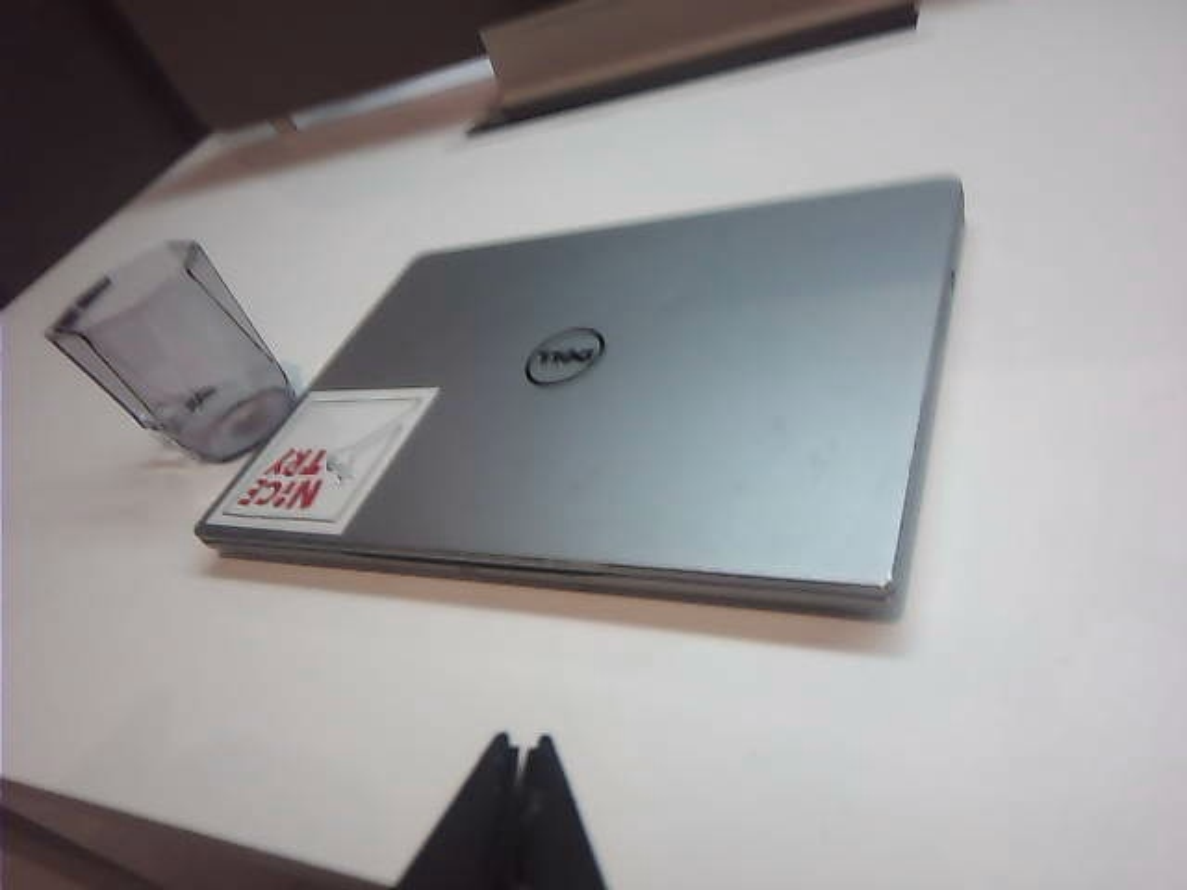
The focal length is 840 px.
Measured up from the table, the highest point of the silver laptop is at 20 millimeters.
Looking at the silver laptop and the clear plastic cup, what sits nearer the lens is the silver laptop.
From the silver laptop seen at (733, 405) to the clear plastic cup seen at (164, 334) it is 288 millimeters.
